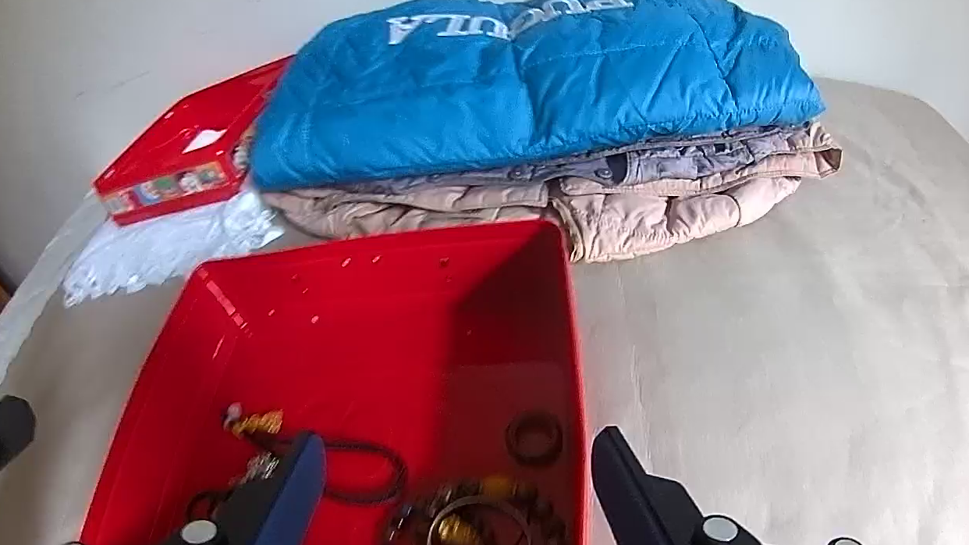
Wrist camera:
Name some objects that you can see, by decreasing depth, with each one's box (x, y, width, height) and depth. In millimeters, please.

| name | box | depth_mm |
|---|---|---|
| white lace cloth | [64, 188, 218, 117] | 425 |
| red box | [94, 57, 197, 168] | 423 |
| gray folded clothing | [334, 124, 479, 72] | 313 |
| beige folded jacket | [263, 123, 579, 139] | 306 |
| black cord necklace | [186, 409, 221, 111] | 272 |
| black ring | [185, 488, 48, 34] | 252 |
| black ring | [505, 411, 58, 56] | 247 |

